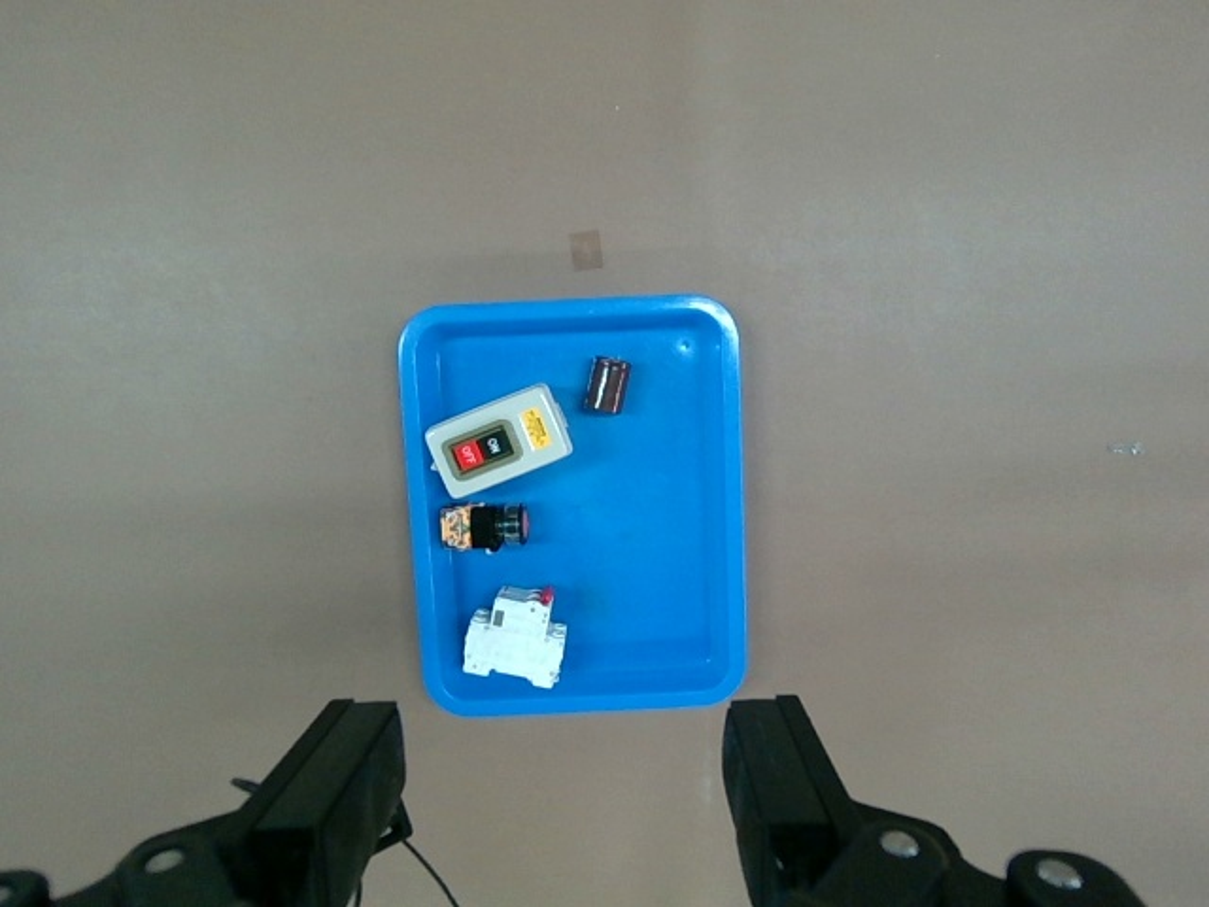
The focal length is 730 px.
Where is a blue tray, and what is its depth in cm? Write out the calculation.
Location: (635, 537)
Opposite edges: (566, 300), (583, 712)
Apparent size = √((583 - 566)² + (712 - 300)²) = 412 px
Real size ≈ 33.1 cm
Distance = focal length × real size / apparent size = 730 × 33.1 / 412 = 58.6 cm
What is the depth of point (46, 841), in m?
0.639
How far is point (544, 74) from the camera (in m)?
0.566
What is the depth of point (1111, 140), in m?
0.578
